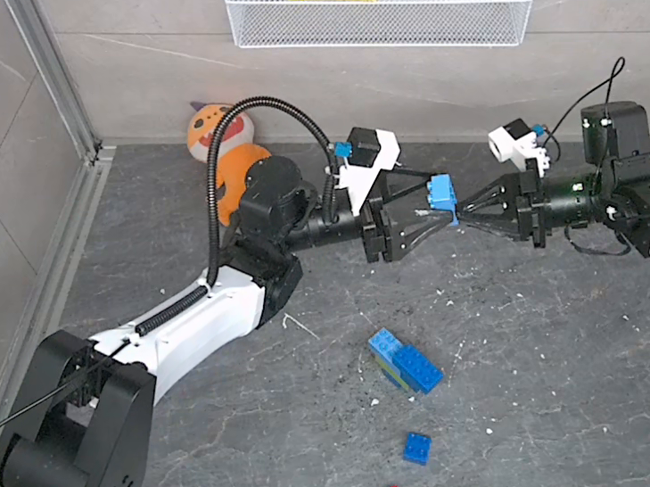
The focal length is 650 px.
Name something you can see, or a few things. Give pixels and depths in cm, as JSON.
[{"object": "blue 2x2 lego brick", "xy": [417, 449], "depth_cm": 85.0}]
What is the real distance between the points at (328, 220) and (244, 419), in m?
0.37
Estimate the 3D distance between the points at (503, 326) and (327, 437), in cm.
31.2
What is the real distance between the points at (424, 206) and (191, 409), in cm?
46.7
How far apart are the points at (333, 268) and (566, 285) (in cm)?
37.2
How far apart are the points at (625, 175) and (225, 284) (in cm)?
41.7
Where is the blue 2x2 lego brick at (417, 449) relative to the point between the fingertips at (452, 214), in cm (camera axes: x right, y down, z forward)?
-3.2, 30.9, 10.0
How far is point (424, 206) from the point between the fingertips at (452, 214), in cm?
5.9
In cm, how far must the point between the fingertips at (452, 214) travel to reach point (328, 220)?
15.0
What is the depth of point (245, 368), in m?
0.94
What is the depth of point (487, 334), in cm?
97.9
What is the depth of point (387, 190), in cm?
76.0
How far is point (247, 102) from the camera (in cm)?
62.3
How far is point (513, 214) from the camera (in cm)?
70.8
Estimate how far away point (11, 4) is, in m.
1.00
